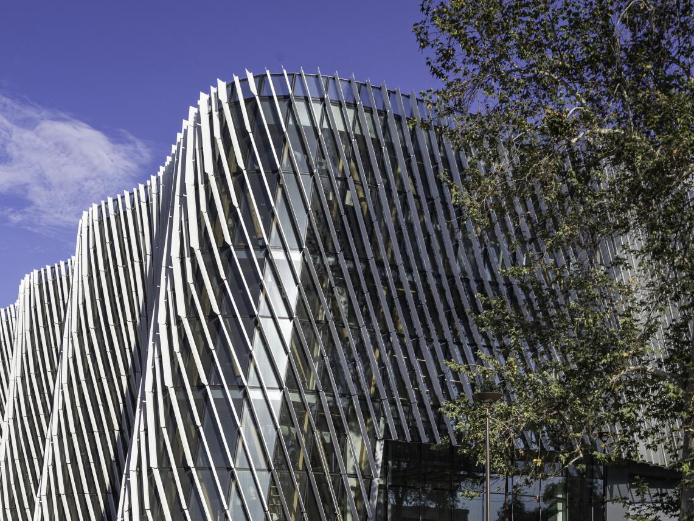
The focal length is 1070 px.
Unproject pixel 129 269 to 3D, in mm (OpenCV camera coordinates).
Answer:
(-9231, 411, 46068)

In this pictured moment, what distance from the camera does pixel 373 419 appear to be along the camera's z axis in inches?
1422

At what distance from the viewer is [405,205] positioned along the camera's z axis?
3845cm

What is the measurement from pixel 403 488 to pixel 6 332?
3471 cm

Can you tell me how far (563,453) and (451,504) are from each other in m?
14.3

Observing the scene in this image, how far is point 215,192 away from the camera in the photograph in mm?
37598

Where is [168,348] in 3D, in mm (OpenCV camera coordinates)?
(-6187, 3052, 37369)

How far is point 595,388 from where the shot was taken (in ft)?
73.4

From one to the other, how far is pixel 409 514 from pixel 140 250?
1678cm

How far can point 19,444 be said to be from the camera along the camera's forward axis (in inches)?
2197

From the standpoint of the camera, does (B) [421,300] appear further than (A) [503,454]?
Yes

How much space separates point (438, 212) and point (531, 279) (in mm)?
14192

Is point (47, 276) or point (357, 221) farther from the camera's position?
point (47, 276)

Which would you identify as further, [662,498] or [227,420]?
[227,420]

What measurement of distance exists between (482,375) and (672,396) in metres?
4.91

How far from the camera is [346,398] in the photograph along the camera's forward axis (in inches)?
1420

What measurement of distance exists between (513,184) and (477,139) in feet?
9.05

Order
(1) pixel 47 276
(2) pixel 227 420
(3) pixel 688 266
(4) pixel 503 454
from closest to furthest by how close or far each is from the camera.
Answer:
(3) pixel 688 266 < (4) pixel 503 454 < (2) pixel 227 420 < (1) pixel 47 276

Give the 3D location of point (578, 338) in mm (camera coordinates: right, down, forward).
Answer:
(5121, 1714, 23481)

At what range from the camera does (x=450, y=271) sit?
38.8m

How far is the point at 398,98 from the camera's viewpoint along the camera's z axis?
39.4 meters

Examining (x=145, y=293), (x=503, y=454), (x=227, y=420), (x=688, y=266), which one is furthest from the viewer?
(x=145, y=293)

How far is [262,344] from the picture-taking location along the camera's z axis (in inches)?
1405
